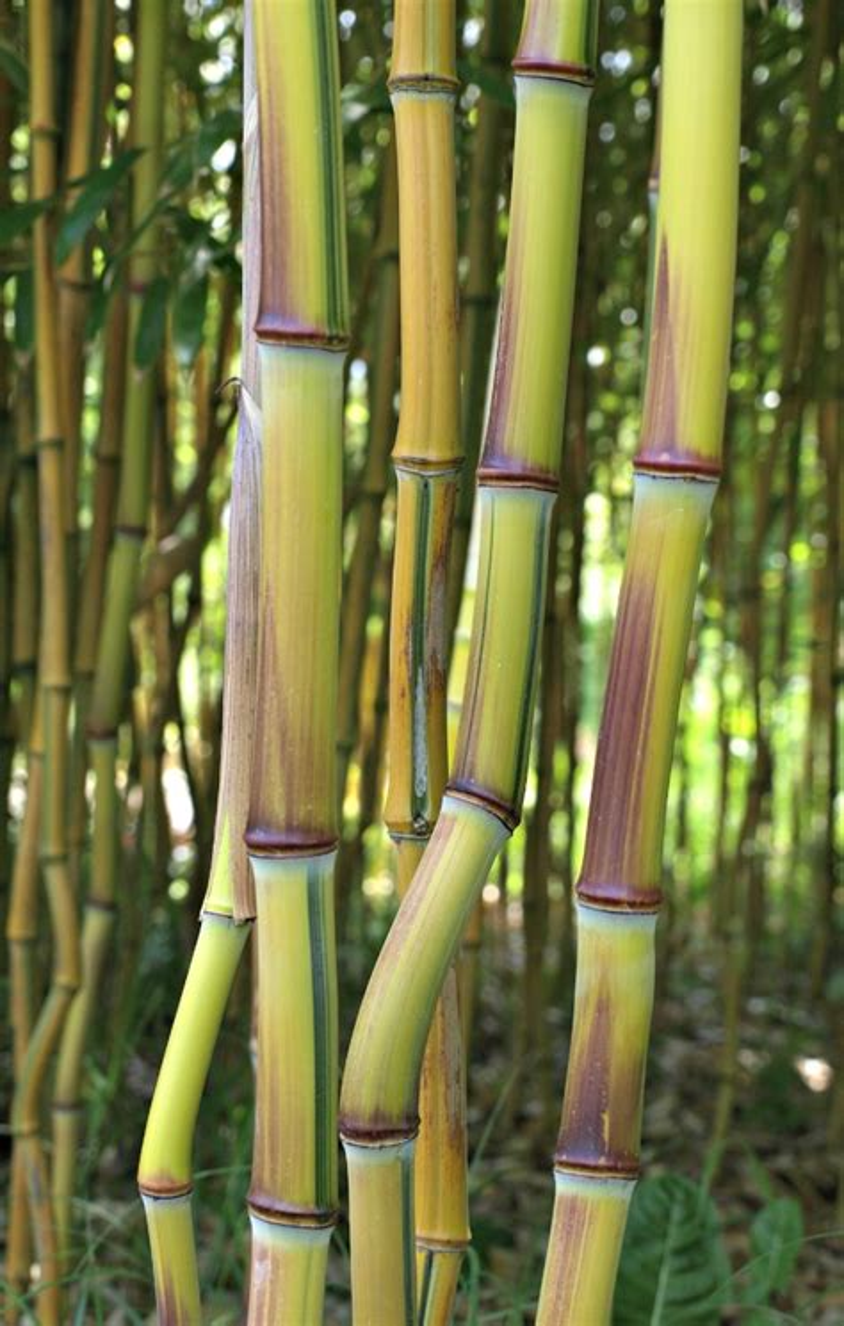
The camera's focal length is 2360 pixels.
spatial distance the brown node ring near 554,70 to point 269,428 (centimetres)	17.7
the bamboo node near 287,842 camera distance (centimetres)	92.5
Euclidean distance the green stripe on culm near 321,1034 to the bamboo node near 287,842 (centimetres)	8.1
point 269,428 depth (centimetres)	91.8
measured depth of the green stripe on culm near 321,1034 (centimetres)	94.1
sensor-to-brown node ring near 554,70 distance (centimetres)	91.2
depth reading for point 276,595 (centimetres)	92.0
